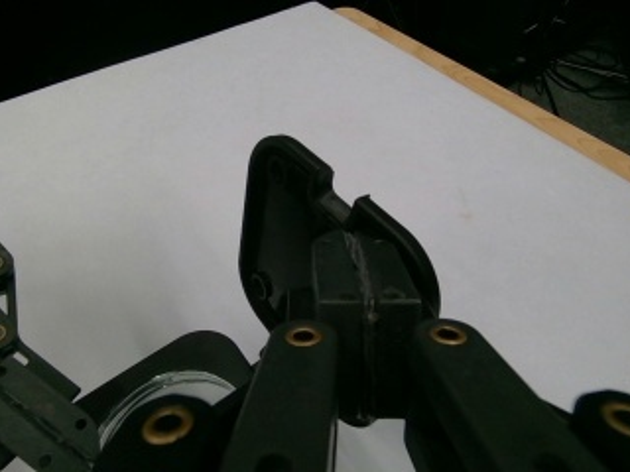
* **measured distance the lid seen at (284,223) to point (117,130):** 31.0 cm.
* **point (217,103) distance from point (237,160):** 8.4 cm.
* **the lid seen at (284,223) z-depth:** 12.9 cm.
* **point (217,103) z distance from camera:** 39.9 cm.
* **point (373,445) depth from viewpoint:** 21.2 cm.
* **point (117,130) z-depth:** 37.5 cm.
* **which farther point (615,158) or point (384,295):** Point (615,158).
